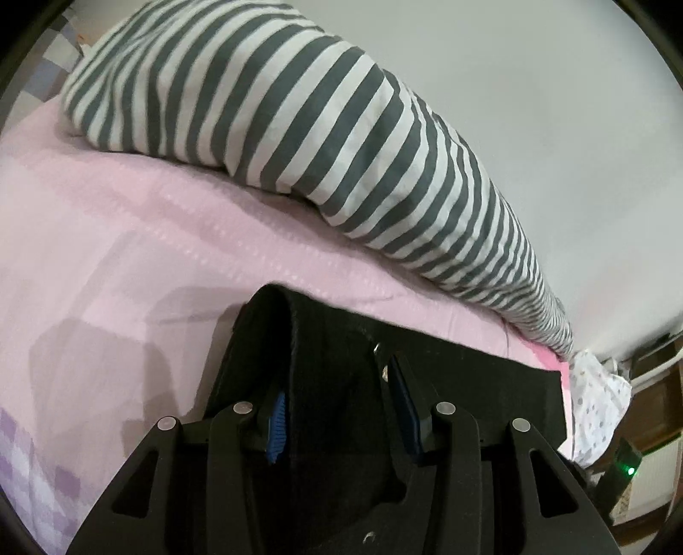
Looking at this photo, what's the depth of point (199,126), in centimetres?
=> 10.1 centimetres
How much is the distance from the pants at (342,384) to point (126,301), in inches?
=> 4.4 inches
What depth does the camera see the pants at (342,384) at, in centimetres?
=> 12.8 centimetres
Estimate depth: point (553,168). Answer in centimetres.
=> 27.2 centimetres
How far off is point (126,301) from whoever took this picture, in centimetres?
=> 8.7 centimetres
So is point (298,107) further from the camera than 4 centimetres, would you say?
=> Yes
